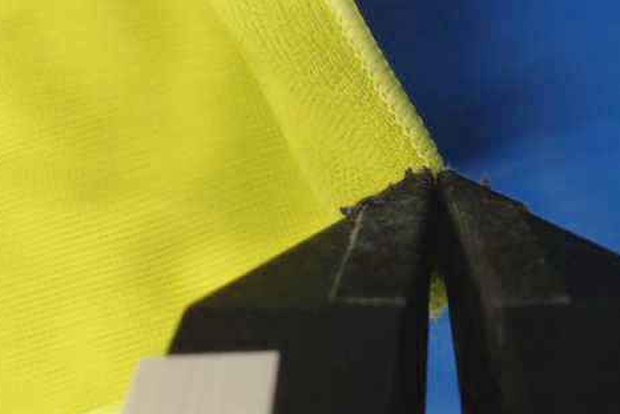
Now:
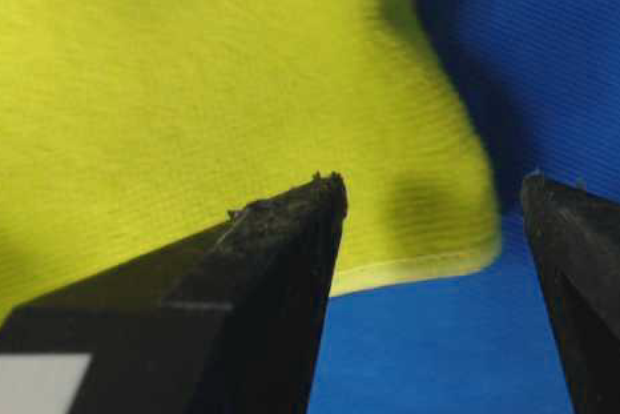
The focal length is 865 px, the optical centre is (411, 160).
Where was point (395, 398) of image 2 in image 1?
out of view
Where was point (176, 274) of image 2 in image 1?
on the gripper
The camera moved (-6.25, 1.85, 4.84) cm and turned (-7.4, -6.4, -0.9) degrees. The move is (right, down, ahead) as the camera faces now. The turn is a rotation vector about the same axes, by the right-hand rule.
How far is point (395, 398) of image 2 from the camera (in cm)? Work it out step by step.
Same point in image 1: out of view, so can't triangulate
Estimated depth ≈ 21.3 cm
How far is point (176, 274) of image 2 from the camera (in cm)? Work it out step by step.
Same point in image 1: it moves with the camera, so can't triangulate
Estimated depth ≈ 9.7 cm
